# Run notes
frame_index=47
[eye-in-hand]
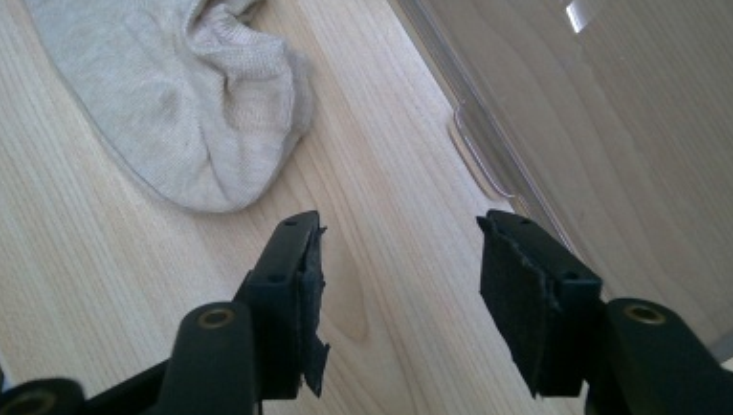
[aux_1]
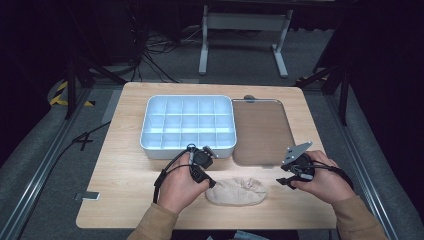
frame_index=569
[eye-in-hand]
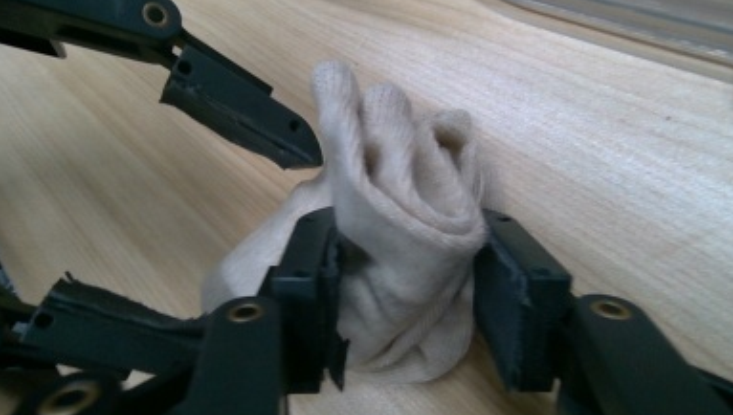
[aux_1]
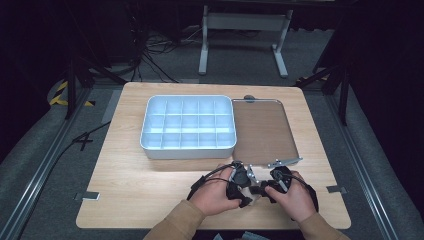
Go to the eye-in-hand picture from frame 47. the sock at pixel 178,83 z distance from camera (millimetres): 165
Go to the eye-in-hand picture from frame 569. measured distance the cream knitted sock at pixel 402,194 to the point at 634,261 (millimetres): 62
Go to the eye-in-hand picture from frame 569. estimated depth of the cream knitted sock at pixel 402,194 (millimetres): 76
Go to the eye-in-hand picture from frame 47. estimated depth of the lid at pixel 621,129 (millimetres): 178
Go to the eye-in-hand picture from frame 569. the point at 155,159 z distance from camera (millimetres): 171
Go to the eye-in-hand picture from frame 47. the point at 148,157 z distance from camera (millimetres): 159
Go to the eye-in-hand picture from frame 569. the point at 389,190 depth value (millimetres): 77
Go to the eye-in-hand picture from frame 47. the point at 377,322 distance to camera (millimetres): 160
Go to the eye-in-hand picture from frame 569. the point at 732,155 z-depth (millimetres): 96
